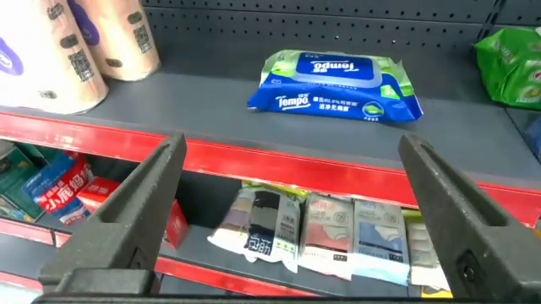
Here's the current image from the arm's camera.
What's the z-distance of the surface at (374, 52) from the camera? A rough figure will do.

approx. 50 cm

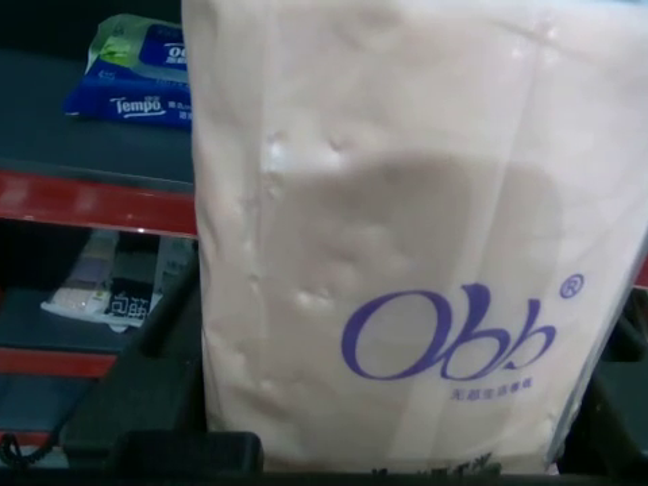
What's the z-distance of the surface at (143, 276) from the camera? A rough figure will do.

approx. 71 cm

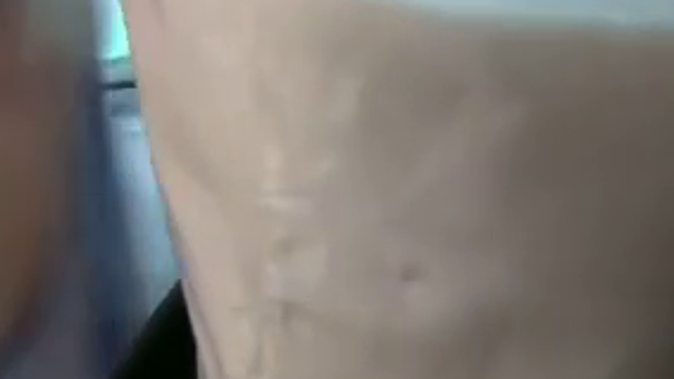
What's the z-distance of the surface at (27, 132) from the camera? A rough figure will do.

approx. 12 cm

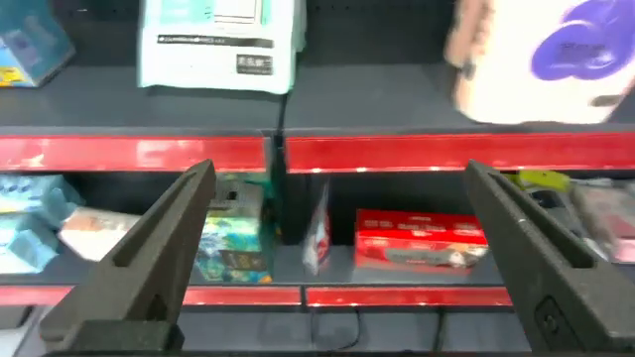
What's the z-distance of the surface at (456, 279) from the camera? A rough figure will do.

approx. 66 cm

